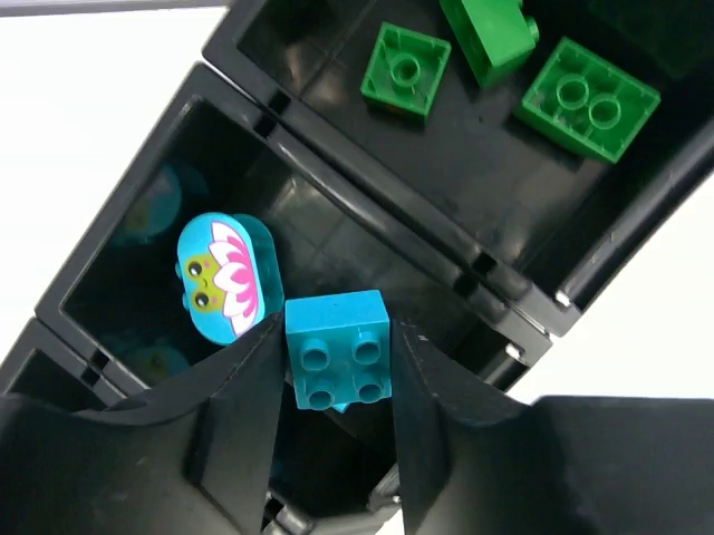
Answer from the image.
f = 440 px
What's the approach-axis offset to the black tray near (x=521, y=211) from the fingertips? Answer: 3.1in.
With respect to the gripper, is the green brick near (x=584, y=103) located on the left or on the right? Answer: Right.
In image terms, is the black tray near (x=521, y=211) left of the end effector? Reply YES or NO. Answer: NO.
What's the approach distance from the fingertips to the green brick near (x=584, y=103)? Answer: 3.6in.
